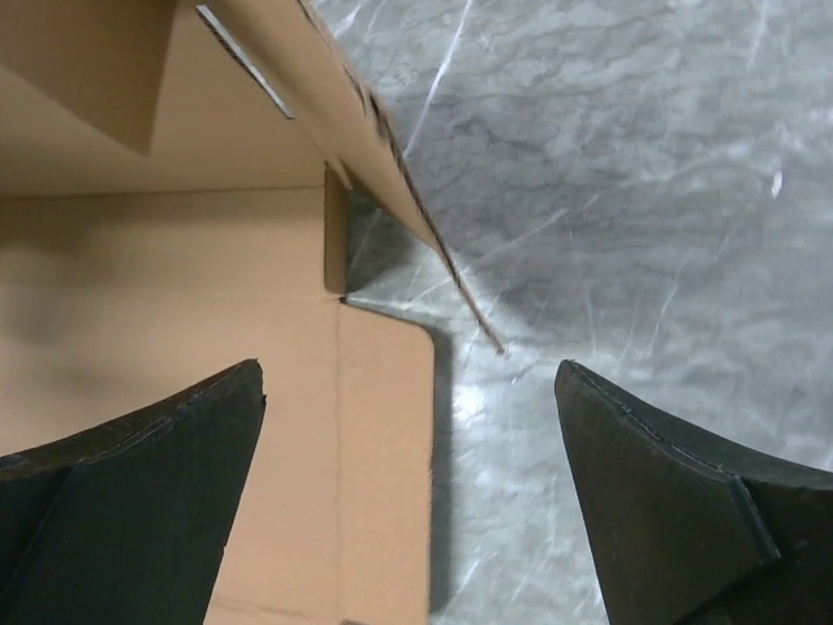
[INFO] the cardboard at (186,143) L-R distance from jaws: left by 10.4 centimetres
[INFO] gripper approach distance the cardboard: 12.3 centimetres
